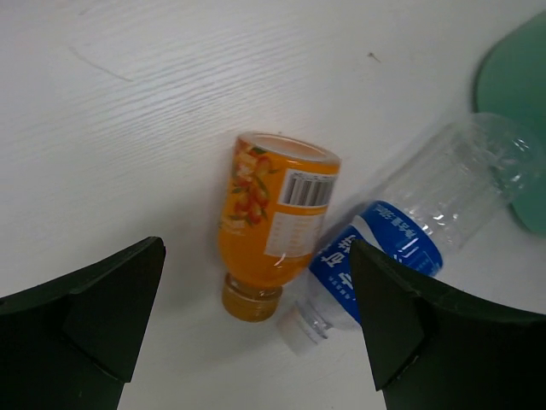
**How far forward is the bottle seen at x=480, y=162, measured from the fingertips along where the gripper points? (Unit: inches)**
3.7 inches.

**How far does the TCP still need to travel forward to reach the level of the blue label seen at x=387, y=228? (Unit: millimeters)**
44 millimeters.

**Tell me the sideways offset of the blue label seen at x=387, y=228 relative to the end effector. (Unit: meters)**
Right by 0.082 meters.

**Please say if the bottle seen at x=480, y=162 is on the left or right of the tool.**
Right.

